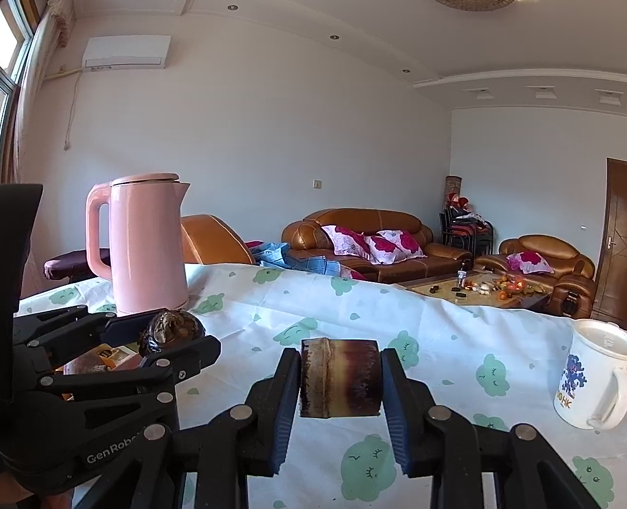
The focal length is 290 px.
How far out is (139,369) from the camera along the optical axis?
0.363ft

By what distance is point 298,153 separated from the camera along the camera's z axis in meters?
2.878

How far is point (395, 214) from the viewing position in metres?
3.426

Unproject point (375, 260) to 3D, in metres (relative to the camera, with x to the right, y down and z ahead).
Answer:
(0.558, 0.055, 2.606)

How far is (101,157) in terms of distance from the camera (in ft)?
6.134

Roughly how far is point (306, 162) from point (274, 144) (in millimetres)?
405

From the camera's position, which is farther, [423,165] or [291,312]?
[423,165]

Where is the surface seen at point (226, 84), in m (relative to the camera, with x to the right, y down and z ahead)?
(-0.838, -1.606, 2.330)

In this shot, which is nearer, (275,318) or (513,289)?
(275,318)

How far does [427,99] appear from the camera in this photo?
3.794 meters

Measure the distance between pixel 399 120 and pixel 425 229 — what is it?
153.8cm

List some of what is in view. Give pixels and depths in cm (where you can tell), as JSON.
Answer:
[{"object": "round fruit", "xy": [173, 327], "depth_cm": 15.4}, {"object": "white mug", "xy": [594, 375]}]

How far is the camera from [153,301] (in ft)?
1.341

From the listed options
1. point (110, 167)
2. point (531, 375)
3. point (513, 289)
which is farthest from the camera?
point (110, 167)

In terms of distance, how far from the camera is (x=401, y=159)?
3.665 meters

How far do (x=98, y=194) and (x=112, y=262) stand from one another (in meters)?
0.119

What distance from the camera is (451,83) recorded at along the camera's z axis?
3.196 metres

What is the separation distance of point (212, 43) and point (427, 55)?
2.407 meters
